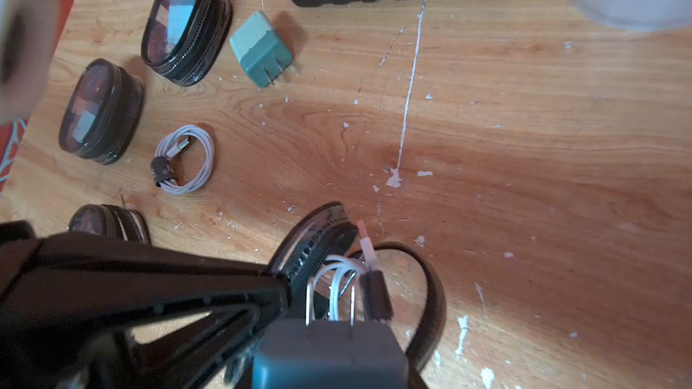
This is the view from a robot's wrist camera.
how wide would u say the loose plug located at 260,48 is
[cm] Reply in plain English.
Close to 4.0 cm.
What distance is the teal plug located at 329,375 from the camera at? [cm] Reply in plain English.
Estimated at 7.4 cm.
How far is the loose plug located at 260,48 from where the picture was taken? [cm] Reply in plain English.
Somewhere near 24.0 cm.
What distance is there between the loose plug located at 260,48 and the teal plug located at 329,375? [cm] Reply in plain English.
Just about 24.2 cm.
